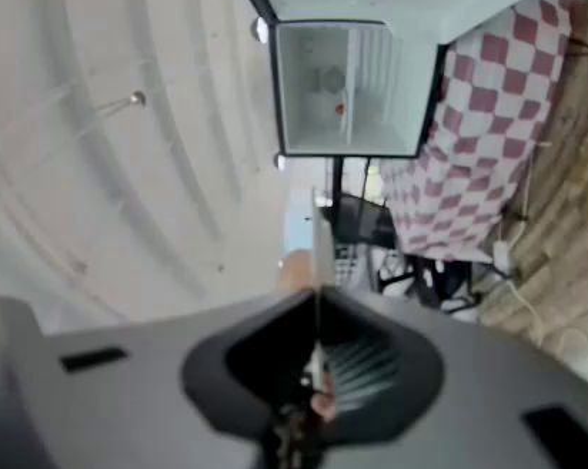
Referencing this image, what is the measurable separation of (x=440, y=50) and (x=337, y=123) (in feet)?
1.433

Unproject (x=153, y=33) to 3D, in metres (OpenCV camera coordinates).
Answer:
(-1.861, -2.346, 1.711)

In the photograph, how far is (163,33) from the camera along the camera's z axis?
1834 mm

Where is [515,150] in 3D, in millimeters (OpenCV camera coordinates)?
(701, -228, 441)

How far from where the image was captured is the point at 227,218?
4.025m

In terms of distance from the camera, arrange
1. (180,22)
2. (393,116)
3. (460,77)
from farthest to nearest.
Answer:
(180,22), (393,116), (460,77)

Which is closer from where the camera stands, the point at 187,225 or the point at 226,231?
the point at 187,225

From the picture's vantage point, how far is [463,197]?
0.622 meters

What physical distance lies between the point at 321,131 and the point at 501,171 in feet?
2.152

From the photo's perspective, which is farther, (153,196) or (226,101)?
(226,101)

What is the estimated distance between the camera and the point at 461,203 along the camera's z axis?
0.645 meters

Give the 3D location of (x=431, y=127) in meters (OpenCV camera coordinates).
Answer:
(0.427, -0.317, 0.530)

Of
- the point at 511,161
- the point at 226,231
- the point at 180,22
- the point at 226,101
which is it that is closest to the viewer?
the point at 511,161

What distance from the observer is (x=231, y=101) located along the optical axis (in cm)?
317.8

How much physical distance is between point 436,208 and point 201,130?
137.43 inches

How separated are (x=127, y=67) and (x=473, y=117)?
3.058 m

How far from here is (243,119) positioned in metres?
3.417

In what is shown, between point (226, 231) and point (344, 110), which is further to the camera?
point (226, 231)

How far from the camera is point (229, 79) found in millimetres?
2927

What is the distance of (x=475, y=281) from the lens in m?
1.275

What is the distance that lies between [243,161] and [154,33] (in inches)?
97.60

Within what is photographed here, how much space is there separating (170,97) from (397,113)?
298.9cm

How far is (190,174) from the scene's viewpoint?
312.5 cm
